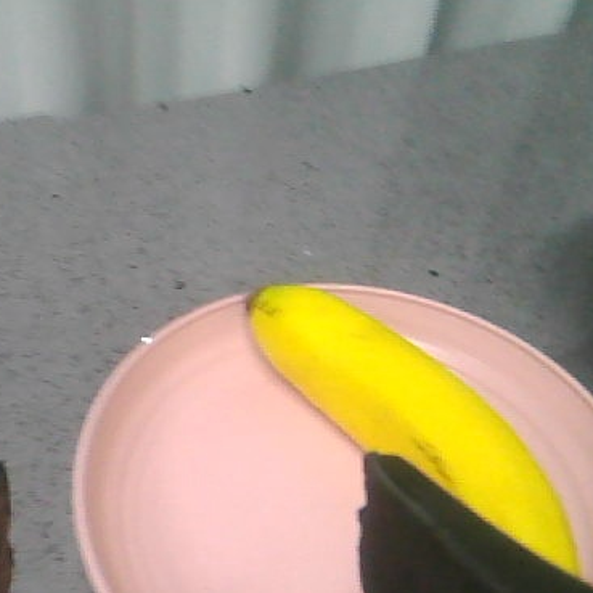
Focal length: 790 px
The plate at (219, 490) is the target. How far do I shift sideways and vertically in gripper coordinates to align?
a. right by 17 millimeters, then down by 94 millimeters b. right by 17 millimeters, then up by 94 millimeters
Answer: a.
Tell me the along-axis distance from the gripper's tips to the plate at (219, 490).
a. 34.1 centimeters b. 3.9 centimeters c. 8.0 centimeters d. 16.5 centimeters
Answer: d.
